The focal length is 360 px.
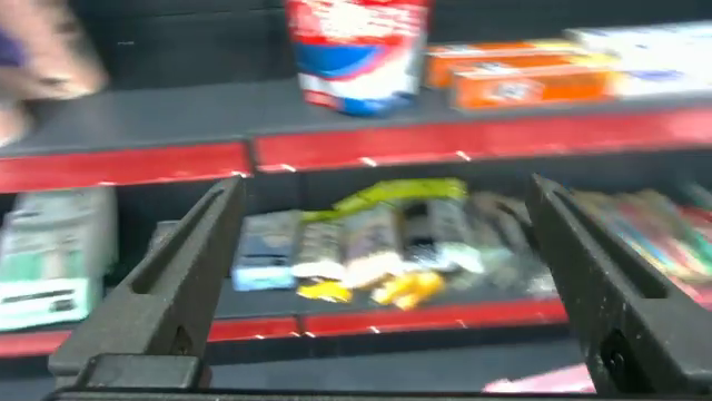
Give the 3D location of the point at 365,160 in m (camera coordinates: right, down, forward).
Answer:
(0.015, -0.045, 0.419)

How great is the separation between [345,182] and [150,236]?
0.468 m

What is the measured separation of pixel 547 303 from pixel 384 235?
33.8cm

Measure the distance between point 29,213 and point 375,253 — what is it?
0.718m

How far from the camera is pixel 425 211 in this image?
2.460 ft

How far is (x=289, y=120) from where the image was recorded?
0.429 m

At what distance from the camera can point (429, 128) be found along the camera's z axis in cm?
40.9

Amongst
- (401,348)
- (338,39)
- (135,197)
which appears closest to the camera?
(338,39)

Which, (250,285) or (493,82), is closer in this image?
(493,82)

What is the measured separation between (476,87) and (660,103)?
0.223 meters

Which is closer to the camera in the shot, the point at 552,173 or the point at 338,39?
the point at 338,39

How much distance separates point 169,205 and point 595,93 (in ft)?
2.759

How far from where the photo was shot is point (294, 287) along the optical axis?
0.743 m

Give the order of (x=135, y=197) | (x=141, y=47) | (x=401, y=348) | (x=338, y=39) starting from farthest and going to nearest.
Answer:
(x=401, y=348), (x=135, y=197), (x=141, y=47), (x=338, y=39)

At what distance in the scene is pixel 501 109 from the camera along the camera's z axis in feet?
1.378

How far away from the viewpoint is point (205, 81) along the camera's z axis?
1.731ft

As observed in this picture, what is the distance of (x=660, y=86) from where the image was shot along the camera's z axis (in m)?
0.435

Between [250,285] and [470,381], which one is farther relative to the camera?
[470,381]

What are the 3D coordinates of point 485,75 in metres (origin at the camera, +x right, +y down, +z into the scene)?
(0.145, -0.136, 0.399)

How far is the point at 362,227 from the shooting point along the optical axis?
77.9cm

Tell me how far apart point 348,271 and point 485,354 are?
1.955ft

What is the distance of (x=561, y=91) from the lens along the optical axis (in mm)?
421

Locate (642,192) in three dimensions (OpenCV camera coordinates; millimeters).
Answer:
(747, -22, 944)
